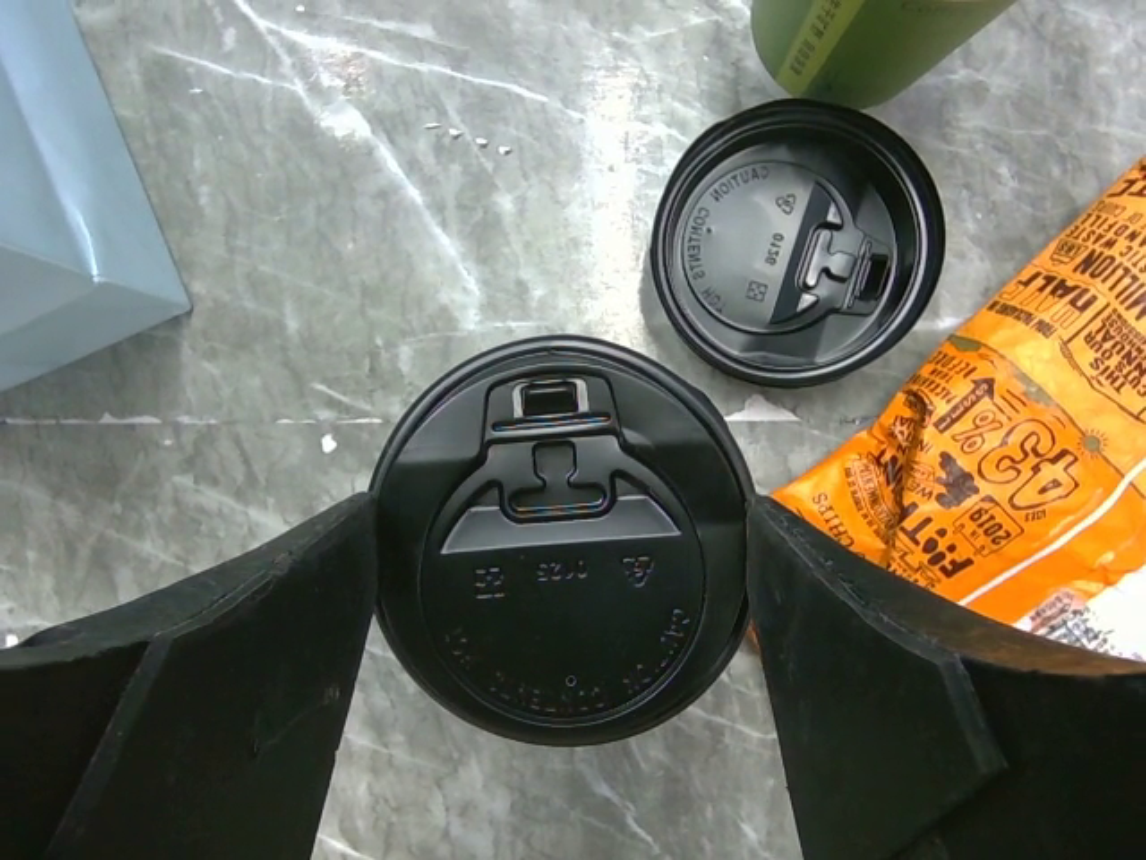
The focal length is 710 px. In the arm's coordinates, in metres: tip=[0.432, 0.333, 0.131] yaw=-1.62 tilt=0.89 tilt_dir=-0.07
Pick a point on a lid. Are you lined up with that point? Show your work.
Lid: at (797, 255)
Where the gripper would land, going straight down: (561, 513)
Gap right in the picture ≈ 0.077 m
Gap up in the picture ≈ 0.078 m
Picture right, in the arm's axes = (cos(yaw), sin(yaw)) = (cos(-1.62), sin(-1.62)) = (-0.049, -0.999)
Picture up, in the arm's axes = (-sin(yaw), cos(yaw)) = (0.999, -0.049)
Move = gap right · picture right + gap up · picture up = 0.077 · (-0.049, -0.999) + 0.078 · (0.999, -0.049) = (0.074, -0.081) m
Target = tip + move = (0.432, 0.333) + (0.074, -0.081) = (0.506, 0.252) m
Distance to move = √(0.074² + (-0.081)²) = 0.110 m
Lined up (within 0.02 m)? 0.110 ≥ 0.02, so no
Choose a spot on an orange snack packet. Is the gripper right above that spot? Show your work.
Orange snack packet: at (992, 488)
Where the gripper would land, going straight down: (561, 513)
Gap right in the picture ≈ 0.134 m
Gap up in the picture ≈ 0.000 m
Picture right, in the arm's axes = (cos(yaw), sin(yaw)) = (cos(-1.62), sin(-1.62)) = (-0.049, -0.999)
Picture up, in the arm's axes = (-sin(yaw), cos(yaw)) = (0.999, -0.049)
Move = gap right · picture right + gap up · picture up = 0.134 · (-0.049, -0.999) + 0.000 · (0.999, -0.049) = (-0.007, -0.134) m
Target = tip + move = (0.432, 0.333) + (-0.007, -0.134) = (0.425, 0.199) m
Distance to move = √((-0.007)² + (-0.134)²) = 0.134 m
Lined up (within 0.02 m)? 0.134 ≥ 0.02, so no
